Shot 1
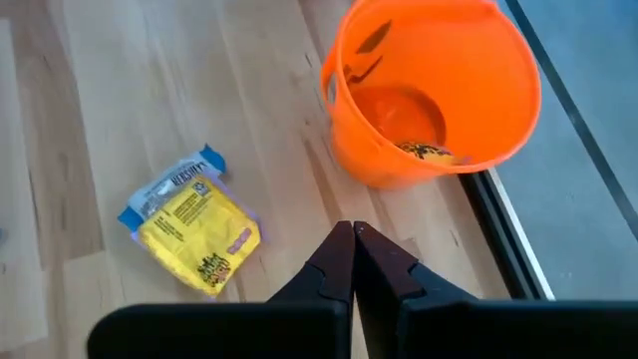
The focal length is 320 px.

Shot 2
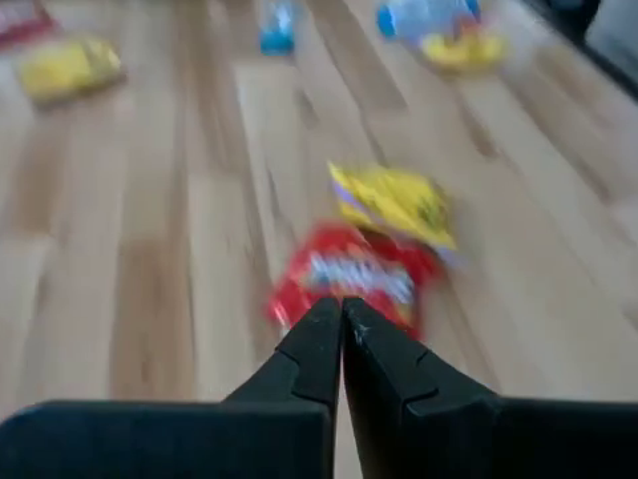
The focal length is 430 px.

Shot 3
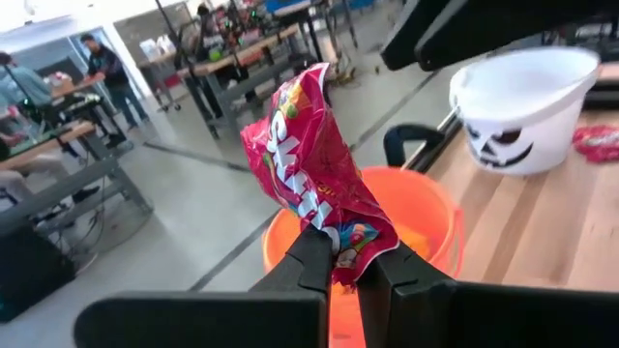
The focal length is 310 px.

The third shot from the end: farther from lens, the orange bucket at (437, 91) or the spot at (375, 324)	the orange bucket at (437, 91)
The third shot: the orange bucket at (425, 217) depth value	10.6 inches
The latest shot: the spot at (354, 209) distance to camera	3.6 inches
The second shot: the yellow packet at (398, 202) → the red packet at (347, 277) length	2.1 inches
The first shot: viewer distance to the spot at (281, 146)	11.9 inches
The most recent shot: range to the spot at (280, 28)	146.8 inches
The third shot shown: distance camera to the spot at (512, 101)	13.3 inches
